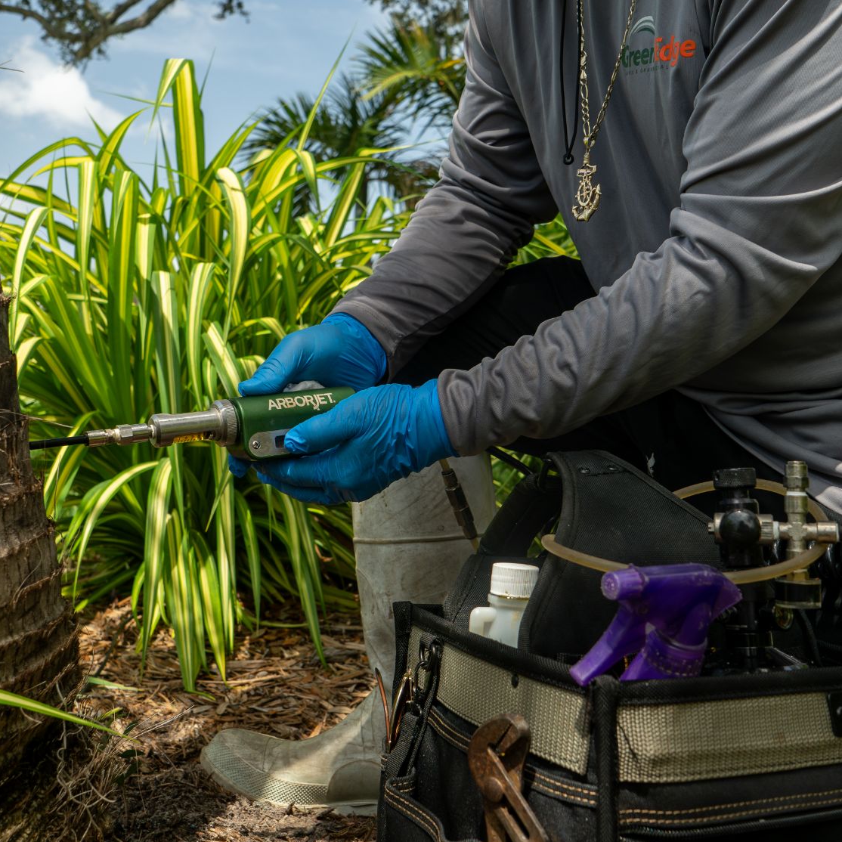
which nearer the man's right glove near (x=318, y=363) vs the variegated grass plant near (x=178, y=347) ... The man's right glove.
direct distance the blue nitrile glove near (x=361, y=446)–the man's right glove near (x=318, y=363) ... 0.18 m.
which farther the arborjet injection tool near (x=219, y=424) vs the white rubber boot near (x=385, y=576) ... The white rubber boot.
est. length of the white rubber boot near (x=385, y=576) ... 0.40 m.
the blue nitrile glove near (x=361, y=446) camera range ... 1.16 m.
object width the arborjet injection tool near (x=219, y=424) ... 0.05 m.
